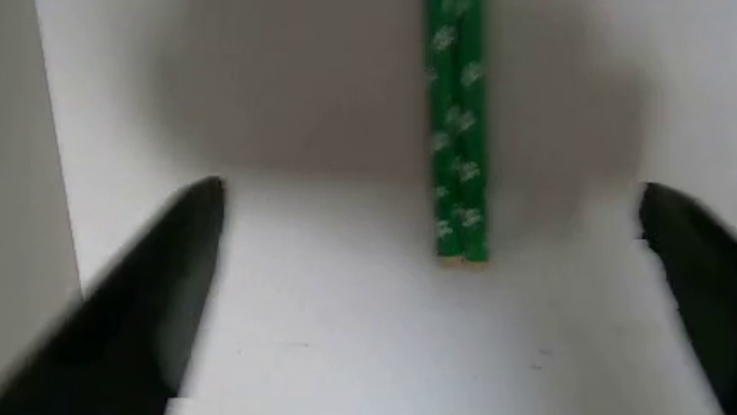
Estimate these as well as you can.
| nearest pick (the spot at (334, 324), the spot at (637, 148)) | The spot at (637, 148) |
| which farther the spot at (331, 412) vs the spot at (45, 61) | The spot at (331, 412) |
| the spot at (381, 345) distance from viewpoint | 0.16 meters |
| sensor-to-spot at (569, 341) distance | 0.15 meters |
